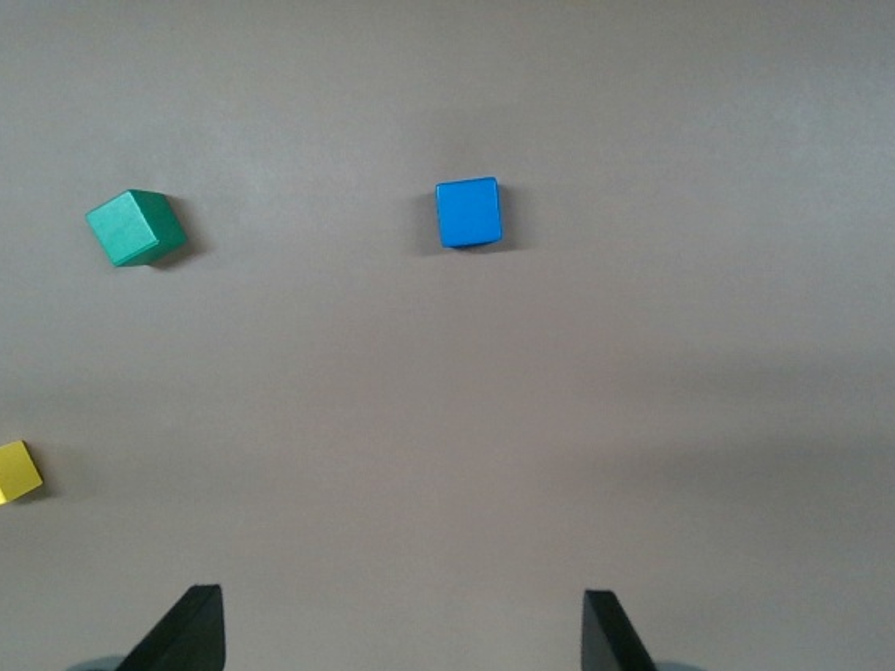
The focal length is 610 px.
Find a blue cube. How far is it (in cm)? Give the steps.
Pixel: (468, 212)
Edge pixels: (466, 180), (473, 246)
Apparent size = √((473 − 466)² + (246 − 180)²) = 66 px
Real size ≈ 5.2 cm
Depth = focal length × real size / apparent size = 610 × 5.2 / 66 = 48.1 cm
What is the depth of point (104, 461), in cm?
61.2
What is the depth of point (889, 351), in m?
0.53
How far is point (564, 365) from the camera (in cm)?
55.4
